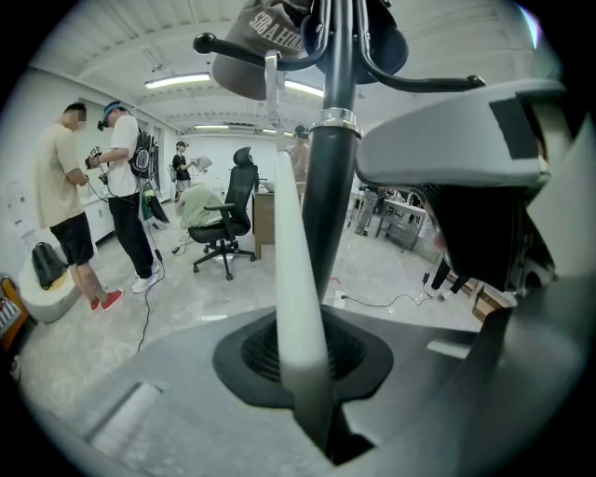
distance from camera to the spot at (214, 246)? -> 57.5 in
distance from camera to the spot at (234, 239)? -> 47.8 in
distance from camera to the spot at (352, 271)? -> 61.4 in
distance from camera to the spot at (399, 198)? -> 115.9 in
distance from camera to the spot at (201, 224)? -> 46.1 in
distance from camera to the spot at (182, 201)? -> 44.7 in
